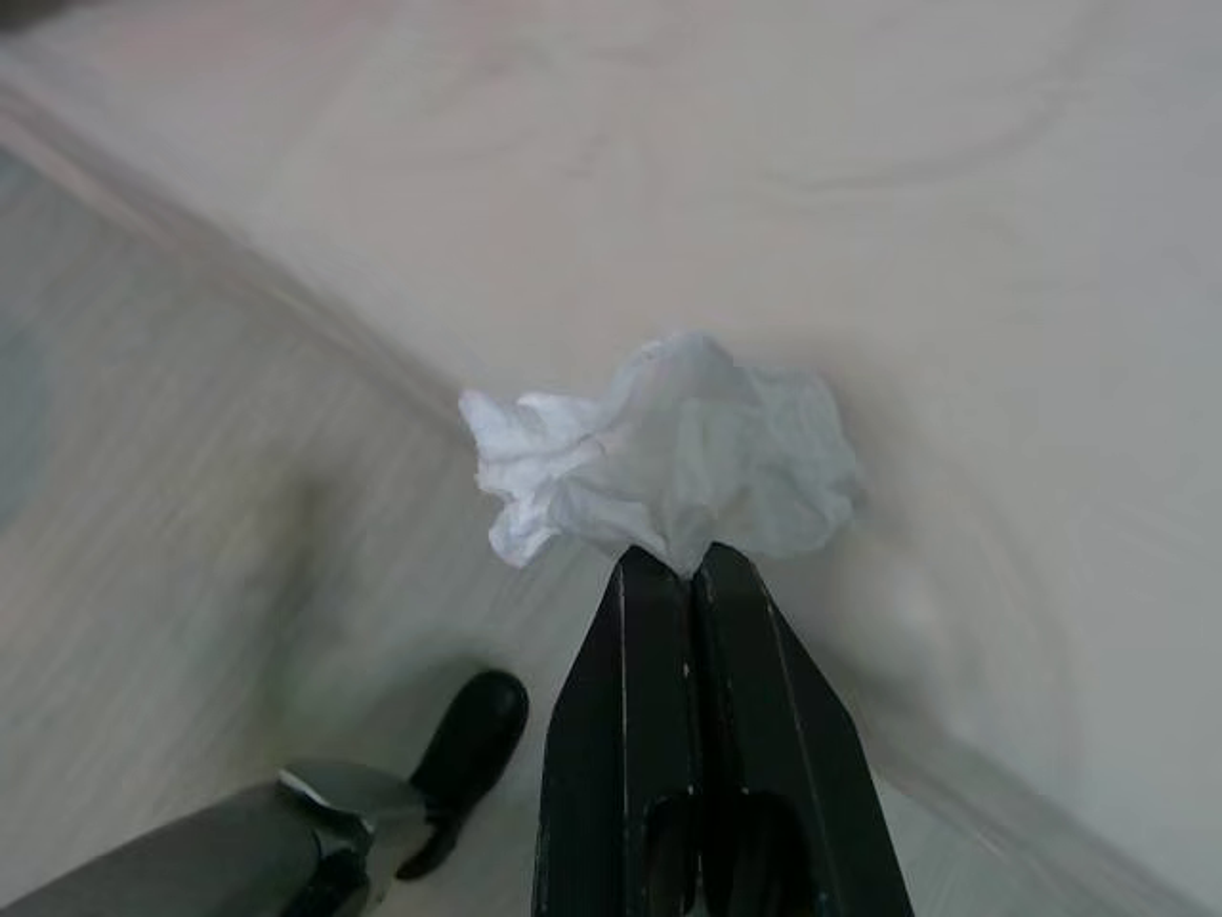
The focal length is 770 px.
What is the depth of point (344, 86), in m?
0.322
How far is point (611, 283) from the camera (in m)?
0.277
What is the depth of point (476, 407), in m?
0.112
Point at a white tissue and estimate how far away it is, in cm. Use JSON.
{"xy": [701, 449], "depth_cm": 10.3}
